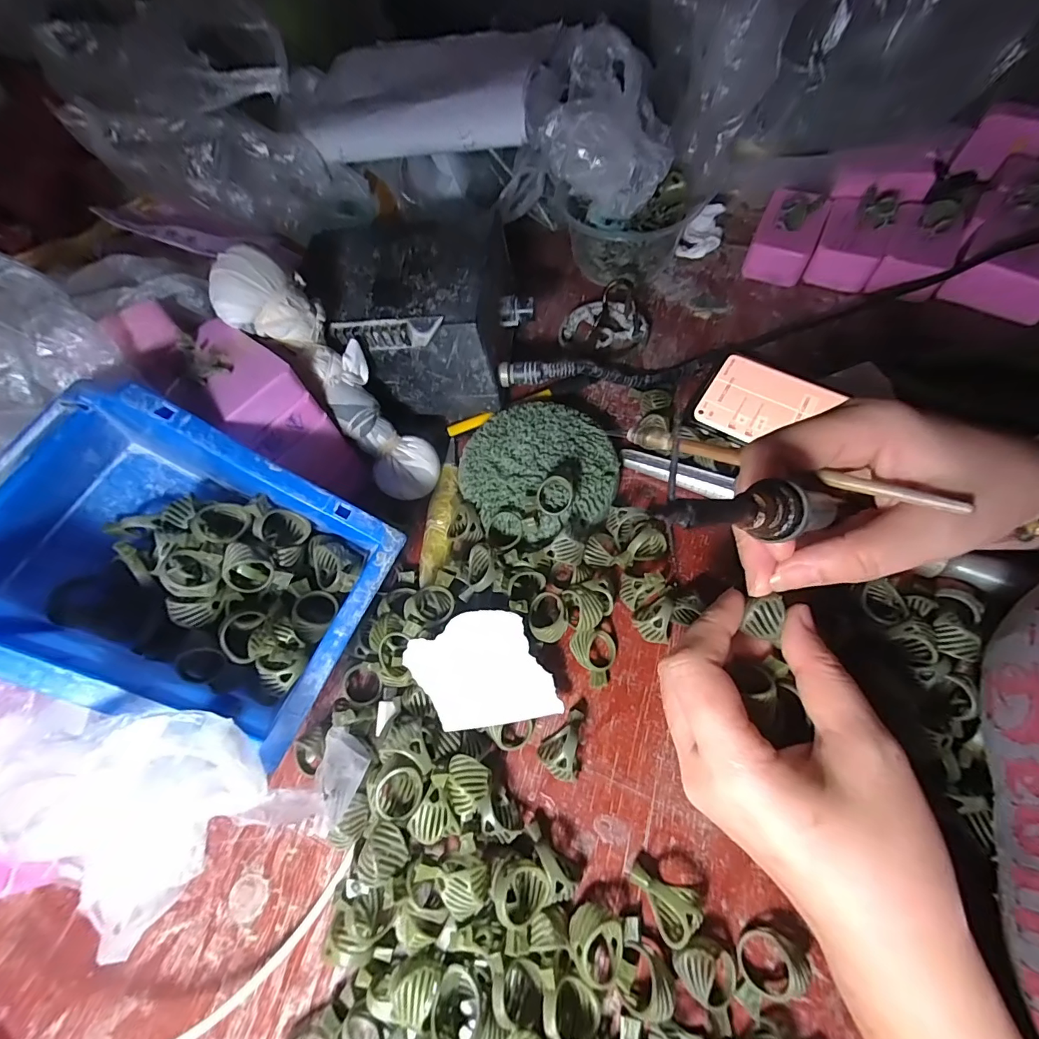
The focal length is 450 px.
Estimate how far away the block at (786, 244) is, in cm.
37.8
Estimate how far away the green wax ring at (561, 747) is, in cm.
23.6
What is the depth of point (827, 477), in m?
0.21
